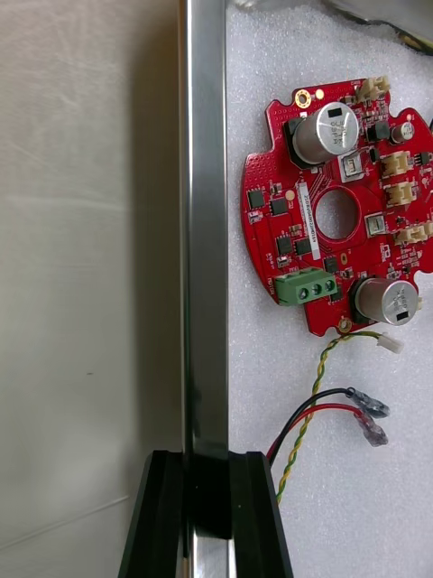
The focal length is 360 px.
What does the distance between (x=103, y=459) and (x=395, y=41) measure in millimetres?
215

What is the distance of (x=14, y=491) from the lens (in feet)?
0.34

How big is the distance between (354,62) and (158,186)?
0.11 m

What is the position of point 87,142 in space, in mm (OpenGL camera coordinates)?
(-37, 44, -107)

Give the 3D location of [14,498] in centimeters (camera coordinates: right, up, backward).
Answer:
(-5.6, -6.1, -10.2)

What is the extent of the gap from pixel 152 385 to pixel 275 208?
80mm

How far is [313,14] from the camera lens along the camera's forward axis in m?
0.14

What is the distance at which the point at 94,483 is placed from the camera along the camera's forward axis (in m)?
0.11

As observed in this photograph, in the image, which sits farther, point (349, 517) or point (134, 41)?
point (349, 517)

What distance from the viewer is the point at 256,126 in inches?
5.31

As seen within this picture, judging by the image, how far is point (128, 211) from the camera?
0.11 metres

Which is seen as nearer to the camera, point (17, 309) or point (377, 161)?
point (17, 309)

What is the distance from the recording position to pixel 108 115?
0.11 meters

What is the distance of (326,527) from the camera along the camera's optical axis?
163 mm

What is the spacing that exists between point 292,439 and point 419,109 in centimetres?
16.7

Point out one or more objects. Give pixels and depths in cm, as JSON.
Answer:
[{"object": "circuit board", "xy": [334, 207], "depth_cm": 15.1}]

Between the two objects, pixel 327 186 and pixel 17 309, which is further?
pixel 327 186

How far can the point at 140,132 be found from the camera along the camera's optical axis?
0.11 m
